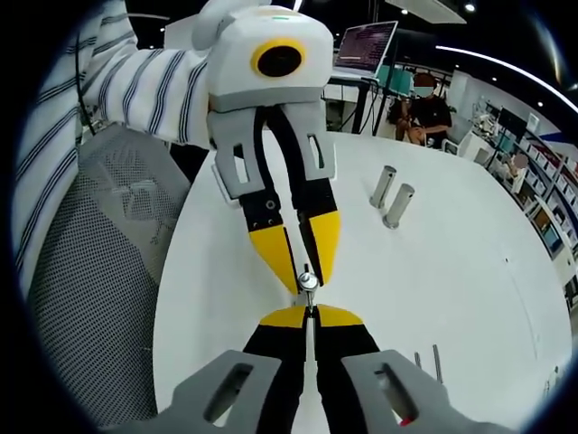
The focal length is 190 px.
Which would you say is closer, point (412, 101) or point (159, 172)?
point (159, 172)

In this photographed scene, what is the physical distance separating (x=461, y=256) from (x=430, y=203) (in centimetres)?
12.1

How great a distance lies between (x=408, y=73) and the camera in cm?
107.3

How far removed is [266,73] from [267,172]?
0.059 meters

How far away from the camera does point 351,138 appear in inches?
18.38

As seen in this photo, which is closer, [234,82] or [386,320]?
[234,82]

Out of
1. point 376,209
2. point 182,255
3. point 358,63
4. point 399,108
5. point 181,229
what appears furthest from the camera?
point 399,108

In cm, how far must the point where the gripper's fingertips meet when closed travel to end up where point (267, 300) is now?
5.5

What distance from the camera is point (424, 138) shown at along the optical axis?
1.505 meters

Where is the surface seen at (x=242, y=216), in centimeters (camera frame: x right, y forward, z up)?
(-7.6, 23.9, 0.6)

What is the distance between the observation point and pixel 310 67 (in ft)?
0.261

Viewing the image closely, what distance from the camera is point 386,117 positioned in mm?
1747

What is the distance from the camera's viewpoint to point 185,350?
0.118 meters

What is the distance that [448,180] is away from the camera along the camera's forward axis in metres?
0.392

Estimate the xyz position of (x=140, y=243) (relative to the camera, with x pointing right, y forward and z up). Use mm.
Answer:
(-196, 171, -27)

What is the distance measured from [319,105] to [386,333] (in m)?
0.203

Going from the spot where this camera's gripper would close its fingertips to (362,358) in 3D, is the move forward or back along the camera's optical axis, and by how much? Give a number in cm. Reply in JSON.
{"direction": "back", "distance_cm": 7.2}

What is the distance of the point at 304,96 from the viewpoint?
4.17 inches

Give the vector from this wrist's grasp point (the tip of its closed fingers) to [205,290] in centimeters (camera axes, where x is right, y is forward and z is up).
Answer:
(-9.9, 3.8, -0.7)

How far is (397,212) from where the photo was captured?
0.229 metres

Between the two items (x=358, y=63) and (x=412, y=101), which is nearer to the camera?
(x=358, y=63)

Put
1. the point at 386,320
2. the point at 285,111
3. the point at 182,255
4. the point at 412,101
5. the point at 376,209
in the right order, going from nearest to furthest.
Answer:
the point at 285,111
the point at 386,320
the point at 182,255
the point at 376,209
the point at 412,101

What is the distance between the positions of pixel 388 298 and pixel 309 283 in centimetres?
11.1

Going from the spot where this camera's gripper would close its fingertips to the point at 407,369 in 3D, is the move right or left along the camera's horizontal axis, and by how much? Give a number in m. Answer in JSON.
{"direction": "right", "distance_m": 0.033}

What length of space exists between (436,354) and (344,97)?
194.1 centimetres

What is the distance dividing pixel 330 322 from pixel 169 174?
29.6cm

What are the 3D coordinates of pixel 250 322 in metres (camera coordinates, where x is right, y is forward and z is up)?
(-0.045, 0.150, -0.090)
